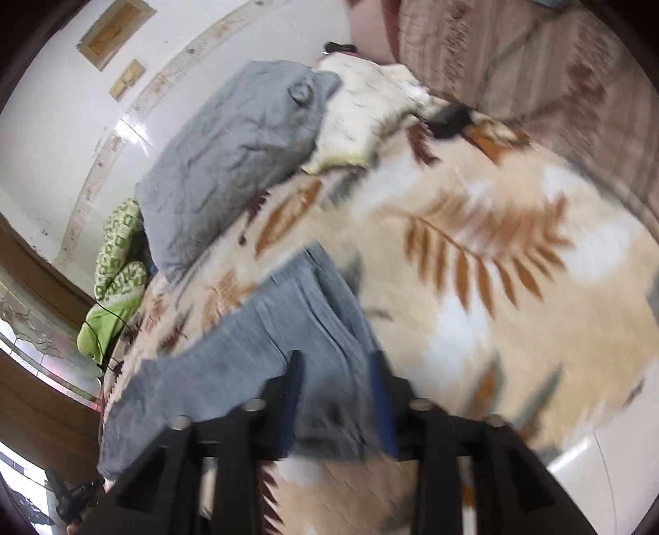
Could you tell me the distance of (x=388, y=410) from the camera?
0.073 meters

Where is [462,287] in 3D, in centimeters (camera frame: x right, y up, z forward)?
(9.7, 0.1, 17.2)

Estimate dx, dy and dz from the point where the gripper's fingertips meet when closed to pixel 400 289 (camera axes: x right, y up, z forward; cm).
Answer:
(5.3, 3.6, 7.3)

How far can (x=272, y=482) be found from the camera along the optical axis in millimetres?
165

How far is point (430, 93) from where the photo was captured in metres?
0.354

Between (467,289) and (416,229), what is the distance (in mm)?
81

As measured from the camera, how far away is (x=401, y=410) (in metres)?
0.072

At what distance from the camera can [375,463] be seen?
14.0 cm

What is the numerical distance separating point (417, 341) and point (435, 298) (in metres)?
0.037

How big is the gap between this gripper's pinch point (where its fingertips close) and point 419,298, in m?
0.094

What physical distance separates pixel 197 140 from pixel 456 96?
554 millimetres

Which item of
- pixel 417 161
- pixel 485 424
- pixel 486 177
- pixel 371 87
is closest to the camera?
pixel 485 424

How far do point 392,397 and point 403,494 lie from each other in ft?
0.350

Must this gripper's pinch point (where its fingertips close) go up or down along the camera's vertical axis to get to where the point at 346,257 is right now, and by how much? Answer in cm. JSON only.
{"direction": "up", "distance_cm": 6.8}

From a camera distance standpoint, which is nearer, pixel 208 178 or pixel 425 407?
pixel 425 407

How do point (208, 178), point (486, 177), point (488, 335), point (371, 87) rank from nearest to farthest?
point (488, 335), point (486, 177), point (371, 87), point (208, 178)

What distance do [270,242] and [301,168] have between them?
192mm

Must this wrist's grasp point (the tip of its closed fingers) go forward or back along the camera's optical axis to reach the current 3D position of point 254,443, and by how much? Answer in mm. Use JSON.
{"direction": "back", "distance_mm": 68}

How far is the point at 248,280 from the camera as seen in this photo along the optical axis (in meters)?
0.355

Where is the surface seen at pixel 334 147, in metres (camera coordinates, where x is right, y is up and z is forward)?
(0.000, 0.219, 0.350)

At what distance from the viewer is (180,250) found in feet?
1.723

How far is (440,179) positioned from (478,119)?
163 mm

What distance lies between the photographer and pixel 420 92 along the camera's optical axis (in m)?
0.359

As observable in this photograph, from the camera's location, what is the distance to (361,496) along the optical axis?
5.14 inches

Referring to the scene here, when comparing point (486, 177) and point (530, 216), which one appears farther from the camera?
point (486, 177)

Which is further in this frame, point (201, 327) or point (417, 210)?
point (201, 327)

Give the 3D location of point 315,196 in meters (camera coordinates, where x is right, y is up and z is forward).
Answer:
(-0.029, 0.146, 0.380)
